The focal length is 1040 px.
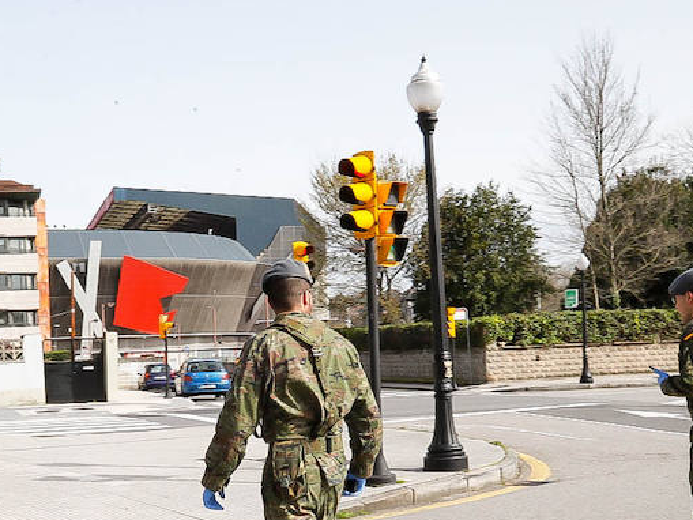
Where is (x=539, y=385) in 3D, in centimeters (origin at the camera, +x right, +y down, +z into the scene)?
(644, 432, 3541)

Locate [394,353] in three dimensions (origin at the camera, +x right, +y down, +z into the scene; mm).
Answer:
(2053, 4233, 46420)

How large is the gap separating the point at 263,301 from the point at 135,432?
15.5 meters

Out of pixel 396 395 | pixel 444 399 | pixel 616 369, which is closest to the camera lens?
pixel 444 399

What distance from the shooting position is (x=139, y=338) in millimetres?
63025

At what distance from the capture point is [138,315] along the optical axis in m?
56.8

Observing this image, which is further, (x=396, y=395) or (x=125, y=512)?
(x=396, y=395)

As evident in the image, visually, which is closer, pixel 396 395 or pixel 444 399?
pixel 444 399

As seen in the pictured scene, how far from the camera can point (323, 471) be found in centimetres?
407

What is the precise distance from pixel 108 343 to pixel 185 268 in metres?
41.4

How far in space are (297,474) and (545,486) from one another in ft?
25.2

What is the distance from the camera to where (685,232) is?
45451mm

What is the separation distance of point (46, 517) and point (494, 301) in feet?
125

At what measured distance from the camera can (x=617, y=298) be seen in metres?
43.6

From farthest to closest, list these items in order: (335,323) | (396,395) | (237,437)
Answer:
(335,323) > (396,395) > (237,437)

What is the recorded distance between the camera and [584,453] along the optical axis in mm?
14538

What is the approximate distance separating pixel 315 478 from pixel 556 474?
873 centimetres

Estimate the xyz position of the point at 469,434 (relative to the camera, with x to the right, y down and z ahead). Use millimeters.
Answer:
(2055, 2996, 17640)

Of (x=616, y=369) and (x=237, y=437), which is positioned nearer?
(x=237, y=437)

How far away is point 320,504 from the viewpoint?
4.06 metres

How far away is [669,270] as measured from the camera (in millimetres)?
46857

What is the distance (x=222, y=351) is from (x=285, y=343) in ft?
142

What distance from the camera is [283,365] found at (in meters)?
4.07
